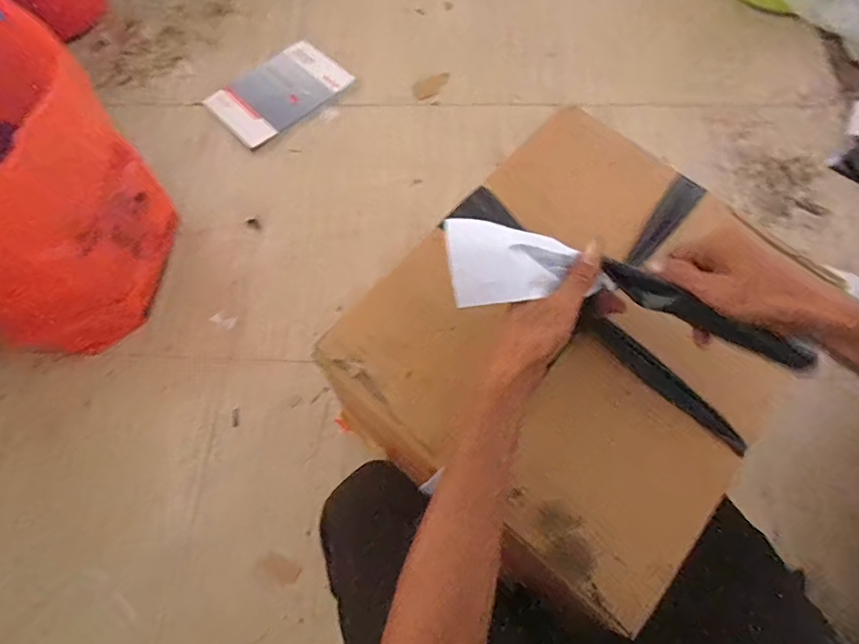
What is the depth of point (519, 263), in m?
0.393
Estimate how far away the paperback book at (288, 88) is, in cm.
106.9
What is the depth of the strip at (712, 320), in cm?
41.1
